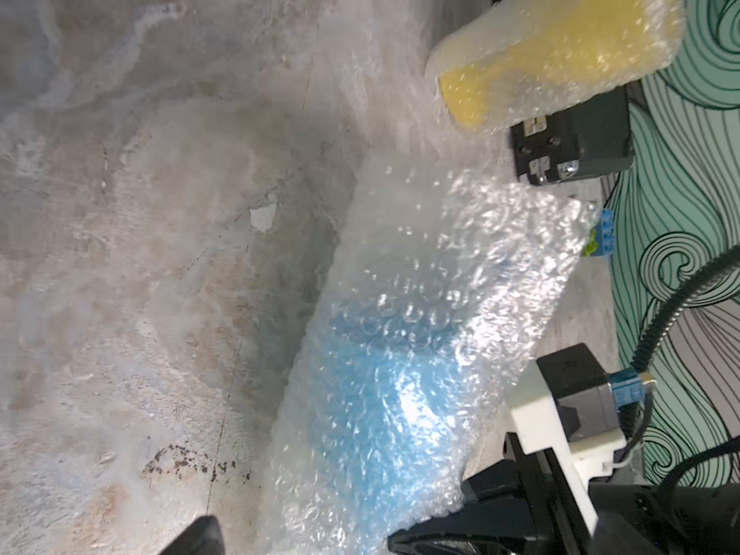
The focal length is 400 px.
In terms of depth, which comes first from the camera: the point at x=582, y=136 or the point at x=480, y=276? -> The point at x=480, y=276.
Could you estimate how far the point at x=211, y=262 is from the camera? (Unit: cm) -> Depth: 24 cm.
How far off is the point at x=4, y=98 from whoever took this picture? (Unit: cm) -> Roughly 19 cm from the viewpoint.
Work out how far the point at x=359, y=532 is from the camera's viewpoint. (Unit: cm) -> It's 20 cm away.
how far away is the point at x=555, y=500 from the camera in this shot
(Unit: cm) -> The depth is 20 cm.
